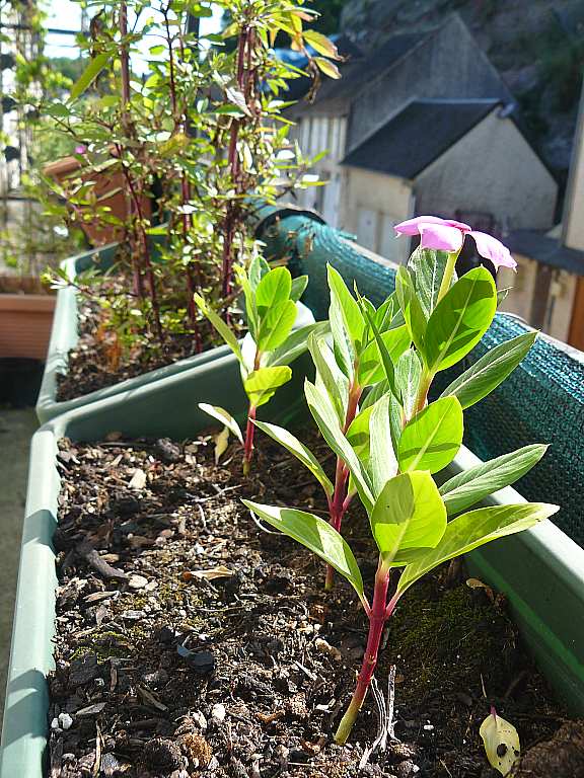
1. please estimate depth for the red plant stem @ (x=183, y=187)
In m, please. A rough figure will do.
about 0.83 m
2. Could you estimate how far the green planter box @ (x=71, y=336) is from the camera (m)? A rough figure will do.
about 0.95 m
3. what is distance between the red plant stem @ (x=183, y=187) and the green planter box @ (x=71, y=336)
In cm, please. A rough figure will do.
about 18 cm
